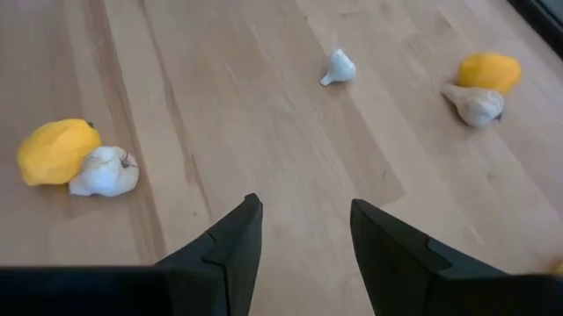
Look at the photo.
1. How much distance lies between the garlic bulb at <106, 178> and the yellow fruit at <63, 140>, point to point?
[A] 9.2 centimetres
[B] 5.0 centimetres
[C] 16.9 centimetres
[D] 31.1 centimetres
[B]
